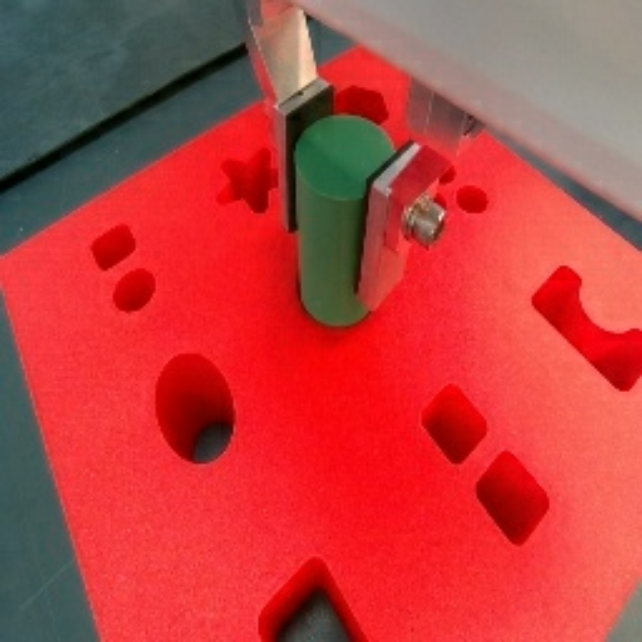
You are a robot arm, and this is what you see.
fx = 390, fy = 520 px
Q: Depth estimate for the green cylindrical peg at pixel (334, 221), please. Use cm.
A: 12.2
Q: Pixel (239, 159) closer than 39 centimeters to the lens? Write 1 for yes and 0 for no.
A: 1
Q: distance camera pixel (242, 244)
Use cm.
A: 17.8
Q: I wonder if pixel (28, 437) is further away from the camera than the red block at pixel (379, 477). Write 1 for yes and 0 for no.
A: 1
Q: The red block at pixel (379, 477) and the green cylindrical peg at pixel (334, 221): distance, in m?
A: 0.065
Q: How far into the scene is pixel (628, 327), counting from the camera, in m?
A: 0.153
